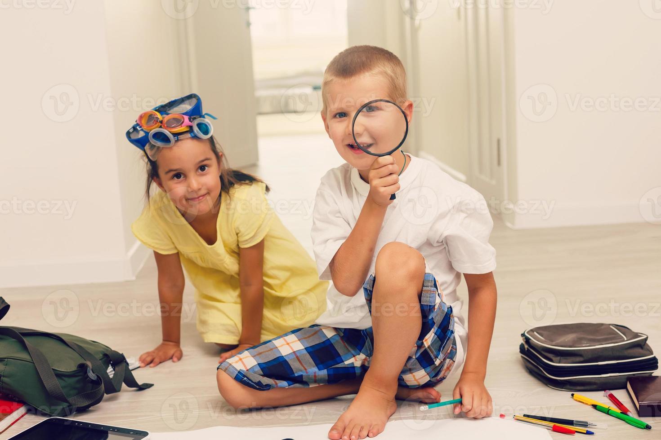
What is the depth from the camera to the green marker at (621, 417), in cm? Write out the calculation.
Opposite edges: (593, 404), (651, 429)
True span across the view: about 11.4 cm
Span in the image = sqrt((651 - 593)^2 + (429 - 404)^2) = 63 px
Focal length: about 670 px
Distance from the camera = focal length * true span / span in the image = 670 * 11.4 / 63 = 121.2 cm
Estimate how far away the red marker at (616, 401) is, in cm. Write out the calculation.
Opposite edges: (605, 390), (631, 416)
True span across the view: about 7.0 cm
Span in the image = sqrt((631 - 605)^2 + (416 - 390)^2) = 37 px
Distance from the camera = focal length * true span / span in the image = 670 * 7.0 / 37 = 126.8 cm
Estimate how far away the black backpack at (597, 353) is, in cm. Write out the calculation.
Opposite edges: (521, 358), (657, 358)
True span across the view: about 28.0 cm
Span in the image = 657 - 521 = 136 px
Distance from the camera = focal length * true span / span in the image = 670 * 28.0 / 136 = 137.9 cm
